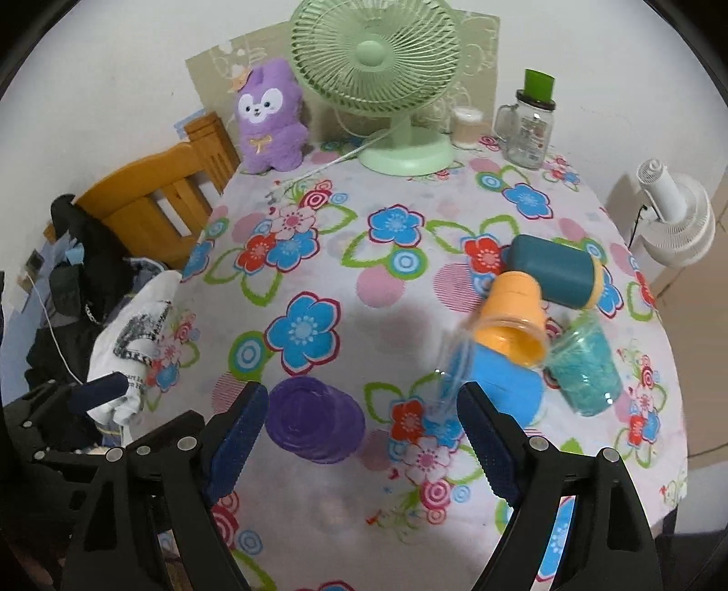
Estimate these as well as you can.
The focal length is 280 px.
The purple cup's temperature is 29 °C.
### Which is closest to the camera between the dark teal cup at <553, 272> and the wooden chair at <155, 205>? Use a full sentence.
Comparing the dark teal cup at <553, 272> with the wooden chair at <155, 205>, the nearer to the camera is the dark teal cup.

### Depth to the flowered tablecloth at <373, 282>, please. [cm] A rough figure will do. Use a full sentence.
The camera sees the flowered tablecloth at <373, 282> at a depth of 31cm.

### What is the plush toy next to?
A large fan

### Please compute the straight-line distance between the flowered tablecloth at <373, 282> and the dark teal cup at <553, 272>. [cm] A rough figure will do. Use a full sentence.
The flowered tablecloth at <373, 282> and the dark teal cup at <553, 272> sit about 20cm from each other.

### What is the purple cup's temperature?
29 °C

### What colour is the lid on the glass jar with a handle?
The lid is green.

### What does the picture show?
A robot gripper reaches over a table with a floral cloth, holding several colourful cups, a fan, a plush toy and a jar.

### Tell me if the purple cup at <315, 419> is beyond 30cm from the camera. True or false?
False

